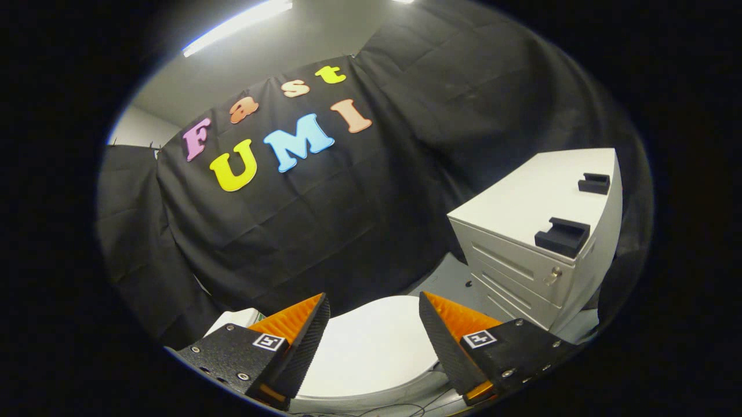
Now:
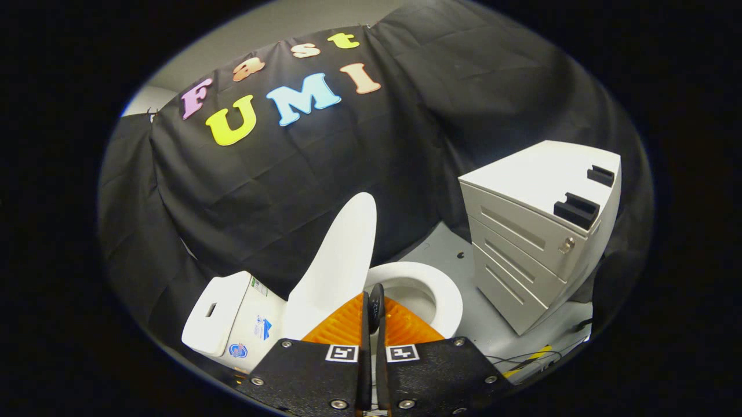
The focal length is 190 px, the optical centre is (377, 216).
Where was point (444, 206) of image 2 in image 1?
[449, 237]
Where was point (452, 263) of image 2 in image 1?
[461, 292]
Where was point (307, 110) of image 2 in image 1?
[303, 155]
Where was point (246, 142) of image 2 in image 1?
[249, 188]
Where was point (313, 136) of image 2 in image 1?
[312, 182]
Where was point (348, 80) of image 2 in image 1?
[340, 119]
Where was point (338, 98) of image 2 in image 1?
[332, 140]
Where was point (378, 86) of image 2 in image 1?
[369, 122]
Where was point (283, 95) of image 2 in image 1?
[279, 140]
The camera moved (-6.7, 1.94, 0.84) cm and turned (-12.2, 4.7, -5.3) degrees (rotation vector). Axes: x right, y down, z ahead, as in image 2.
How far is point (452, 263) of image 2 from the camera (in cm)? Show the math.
Match in image 1: (461, 292)
Lens distortion: too large to triangulate
Depth ≈ 88.1 cm
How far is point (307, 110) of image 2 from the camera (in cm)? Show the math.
Match in image 1: (303, 155)
Lens distortion: too large to triangulate
Depth ≈ 78.5 cm
